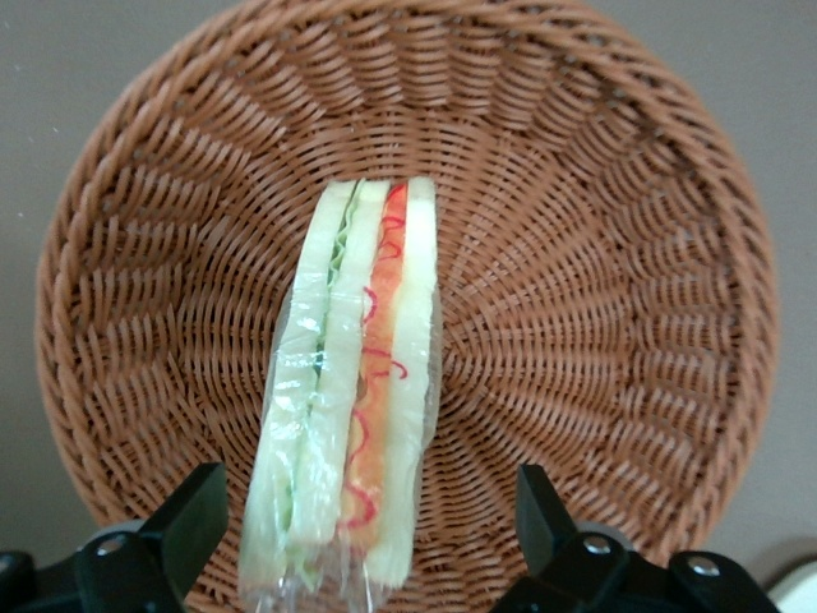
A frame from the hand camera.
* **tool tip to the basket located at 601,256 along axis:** 8.2 cm
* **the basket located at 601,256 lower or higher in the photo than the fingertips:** higher
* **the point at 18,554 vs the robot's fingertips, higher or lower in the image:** lower
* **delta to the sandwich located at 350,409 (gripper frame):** left by 0.6 cm, then up by 2.6 cm, then back by 1.1 cm
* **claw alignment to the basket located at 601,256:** right by 10.3 cm, then up by 6.7 cm
